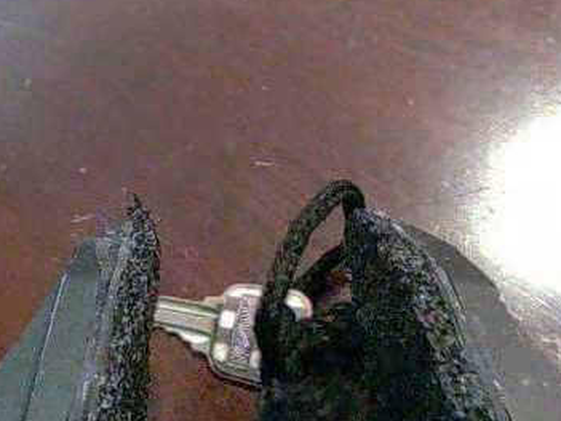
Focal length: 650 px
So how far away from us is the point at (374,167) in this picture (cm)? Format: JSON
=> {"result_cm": 14.6}
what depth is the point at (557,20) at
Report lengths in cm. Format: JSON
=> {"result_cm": 15.5}
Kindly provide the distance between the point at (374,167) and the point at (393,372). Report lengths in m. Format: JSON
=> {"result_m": 0.061}
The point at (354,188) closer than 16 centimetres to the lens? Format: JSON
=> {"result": true}
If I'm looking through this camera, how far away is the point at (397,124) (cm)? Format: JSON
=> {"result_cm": 15.0}
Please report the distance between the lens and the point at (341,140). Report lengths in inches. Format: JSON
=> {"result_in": 6.0}
